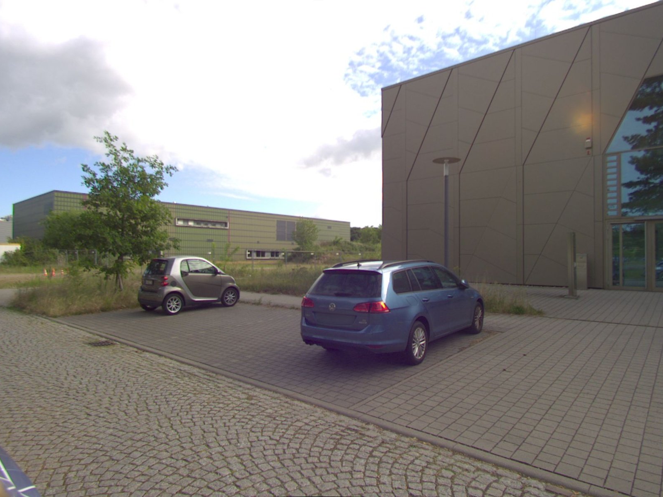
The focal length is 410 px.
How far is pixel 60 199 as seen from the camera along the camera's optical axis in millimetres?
56932

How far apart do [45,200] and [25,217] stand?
10.6 metres

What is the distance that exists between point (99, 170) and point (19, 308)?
494 centimetres

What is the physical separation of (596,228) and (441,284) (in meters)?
11.9

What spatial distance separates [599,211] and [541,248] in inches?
94.5

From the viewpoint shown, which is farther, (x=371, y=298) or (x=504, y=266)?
(x=504, y=266)

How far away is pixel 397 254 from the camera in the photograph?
2116cm

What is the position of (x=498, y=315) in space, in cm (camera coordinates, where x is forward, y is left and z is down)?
(1016, -406, 159)

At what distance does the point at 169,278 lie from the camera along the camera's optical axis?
11022mm

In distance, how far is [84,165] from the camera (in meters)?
13.2

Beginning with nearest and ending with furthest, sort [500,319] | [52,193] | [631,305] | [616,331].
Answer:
[616,331]
[500,319]
[631,305]
[52,193]

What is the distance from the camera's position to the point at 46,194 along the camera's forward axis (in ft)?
192

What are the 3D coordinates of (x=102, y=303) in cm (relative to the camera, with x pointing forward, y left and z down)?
(1191, 670, 158)

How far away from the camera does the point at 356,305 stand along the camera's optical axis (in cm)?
550

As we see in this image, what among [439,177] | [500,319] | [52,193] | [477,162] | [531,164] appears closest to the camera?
[500,319]

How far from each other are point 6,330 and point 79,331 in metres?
1.49

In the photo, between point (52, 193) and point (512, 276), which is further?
point (52, 193)

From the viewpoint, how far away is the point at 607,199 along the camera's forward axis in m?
15.5

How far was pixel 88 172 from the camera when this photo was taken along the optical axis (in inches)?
530

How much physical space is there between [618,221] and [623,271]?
176cm

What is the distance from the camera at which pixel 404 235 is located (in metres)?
20.9

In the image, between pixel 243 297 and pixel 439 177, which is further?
pixel 439 177

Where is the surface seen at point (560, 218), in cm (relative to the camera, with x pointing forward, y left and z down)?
(1640, -896, -113)
